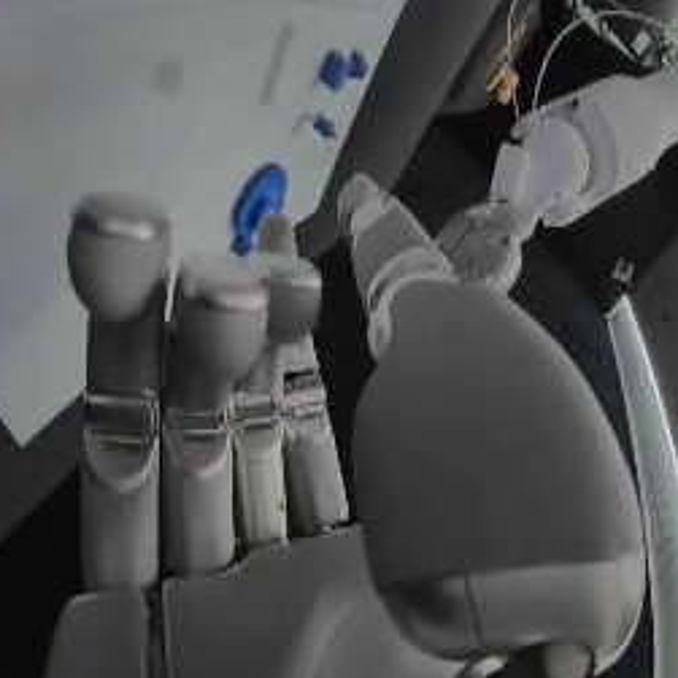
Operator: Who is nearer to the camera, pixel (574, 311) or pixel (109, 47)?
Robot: pixel (109, 47)
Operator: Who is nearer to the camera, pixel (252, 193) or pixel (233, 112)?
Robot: pixel (233, 112)
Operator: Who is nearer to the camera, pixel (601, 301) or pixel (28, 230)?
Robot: pixel (28, 230)
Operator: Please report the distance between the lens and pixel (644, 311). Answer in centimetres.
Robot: 236.0
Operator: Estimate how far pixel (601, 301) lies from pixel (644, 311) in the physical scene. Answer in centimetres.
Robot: 55.3
